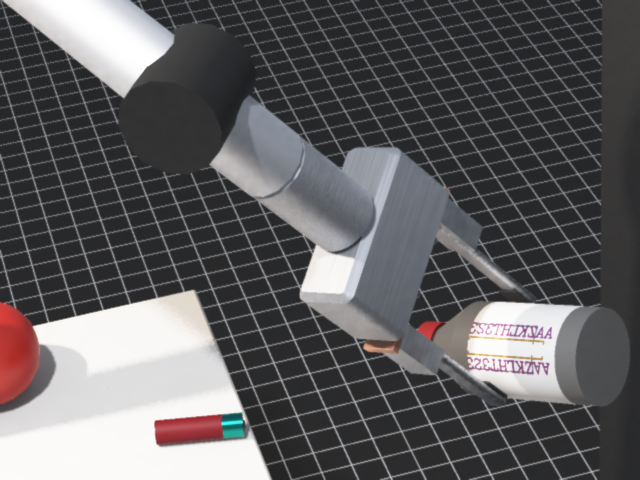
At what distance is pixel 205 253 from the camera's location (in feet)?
9.312

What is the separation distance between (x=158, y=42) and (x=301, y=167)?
0.342 ft

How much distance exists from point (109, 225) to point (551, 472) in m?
0.837

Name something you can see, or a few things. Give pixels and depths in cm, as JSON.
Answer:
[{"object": "battery", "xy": [199, 428], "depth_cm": 145.0}]

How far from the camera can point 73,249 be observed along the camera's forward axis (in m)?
2.872

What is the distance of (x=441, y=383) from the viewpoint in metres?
2.558

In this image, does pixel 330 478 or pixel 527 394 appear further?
pixel 330 478

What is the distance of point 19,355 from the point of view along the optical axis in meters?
1.479

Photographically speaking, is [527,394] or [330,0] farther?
[330,0]

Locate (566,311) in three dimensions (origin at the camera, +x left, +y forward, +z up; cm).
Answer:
(-14.8, 119.1, -4.3)

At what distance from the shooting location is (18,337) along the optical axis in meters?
1.481

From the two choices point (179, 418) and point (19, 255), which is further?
point (19, 255)

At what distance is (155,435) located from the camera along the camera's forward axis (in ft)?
4.759

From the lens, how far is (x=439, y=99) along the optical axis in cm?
313.8

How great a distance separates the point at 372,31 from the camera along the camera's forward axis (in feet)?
10.940

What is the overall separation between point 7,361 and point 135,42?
0.521m

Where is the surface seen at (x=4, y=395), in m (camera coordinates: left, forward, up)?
(0.236, 1.485, -0.116)

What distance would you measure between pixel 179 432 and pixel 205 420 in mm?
21
